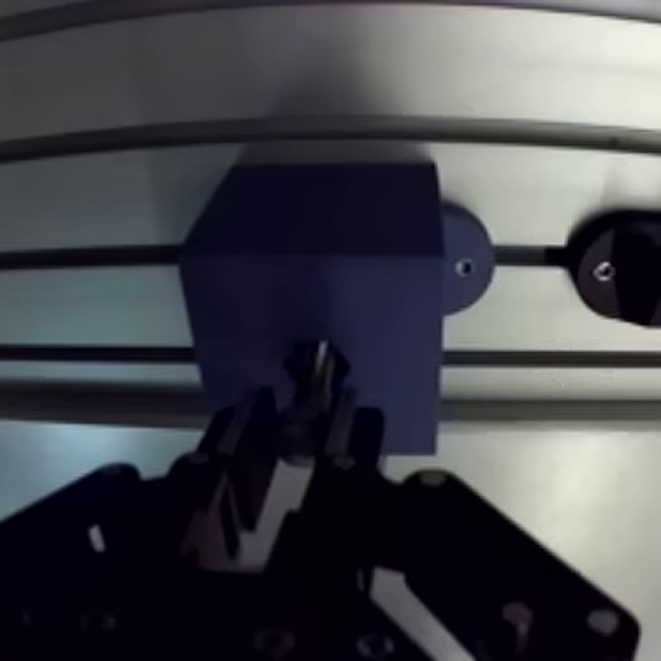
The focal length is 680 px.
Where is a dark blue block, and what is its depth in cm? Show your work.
Location: (313, 246)
Edge pixels: (188, 308), (442, 308)
Apparent span = 442 − 188 = 254 px
Actual span ≈ 7.3 cm
Depth = focal length × actual span / apparent span = 680 × 7.3 / 254 = 19.5 cm
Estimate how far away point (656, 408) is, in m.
0.304
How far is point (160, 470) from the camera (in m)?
0.309
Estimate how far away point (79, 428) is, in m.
0.291
